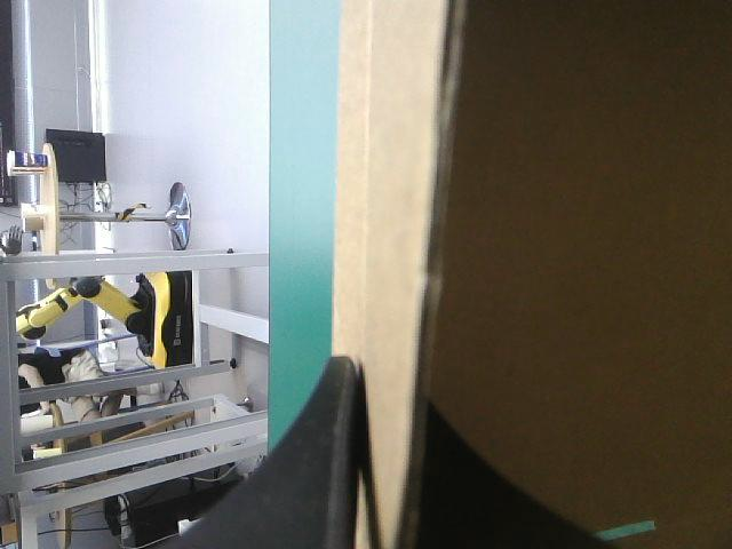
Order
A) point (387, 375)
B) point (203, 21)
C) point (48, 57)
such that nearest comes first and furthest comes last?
point (387, 375)
point (203, 21)
point (48, 57)

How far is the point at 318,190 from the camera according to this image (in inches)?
19.90

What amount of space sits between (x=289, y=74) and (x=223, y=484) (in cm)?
302.1

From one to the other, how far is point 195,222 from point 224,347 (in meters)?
0.852

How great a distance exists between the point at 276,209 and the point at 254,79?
101.86 inches

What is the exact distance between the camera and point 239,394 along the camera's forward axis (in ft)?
10.819

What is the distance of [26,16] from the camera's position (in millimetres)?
4555

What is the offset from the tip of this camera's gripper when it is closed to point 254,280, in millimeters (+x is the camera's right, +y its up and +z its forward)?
(-586, -156, 2963)

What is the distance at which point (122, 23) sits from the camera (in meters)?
4.911

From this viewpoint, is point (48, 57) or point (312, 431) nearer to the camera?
point (312, 431)

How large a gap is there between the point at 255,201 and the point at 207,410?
132.3cm

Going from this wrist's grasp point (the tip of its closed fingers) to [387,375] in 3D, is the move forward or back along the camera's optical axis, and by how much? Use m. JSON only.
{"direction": "back", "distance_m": 0.036}

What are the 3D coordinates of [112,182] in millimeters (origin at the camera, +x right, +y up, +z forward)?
(-2217, 571, 5074)

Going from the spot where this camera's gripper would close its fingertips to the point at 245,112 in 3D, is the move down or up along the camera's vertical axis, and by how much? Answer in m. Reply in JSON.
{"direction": "up", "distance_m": 0.760}

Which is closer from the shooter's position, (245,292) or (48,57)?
(245,292)

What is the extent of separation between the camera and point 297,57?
53.1 cm

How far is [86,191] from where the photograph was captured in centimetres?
488.6

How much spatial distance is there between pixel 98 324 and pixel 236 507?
191.91 inches

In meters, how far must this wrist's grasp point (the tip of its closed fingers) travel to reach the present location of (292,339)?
0.444

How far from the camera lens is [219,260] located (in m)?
2.890

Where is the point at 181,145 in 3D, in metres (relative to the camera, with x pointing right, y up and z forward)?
(-1.232, 0.689, 3.881)

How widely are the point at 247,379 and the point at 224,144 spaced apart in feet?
4.460

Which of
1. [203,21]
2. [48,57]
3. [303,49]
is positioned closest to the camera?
[303,49]

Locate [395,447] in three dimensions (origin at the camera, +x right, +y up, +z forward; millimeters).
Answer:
(5, -28, 79)

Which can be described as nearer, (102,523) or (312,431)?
(312,431)

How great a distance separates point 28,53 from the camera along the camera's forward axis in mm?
4580

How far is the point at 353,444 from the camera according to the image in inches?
3.51
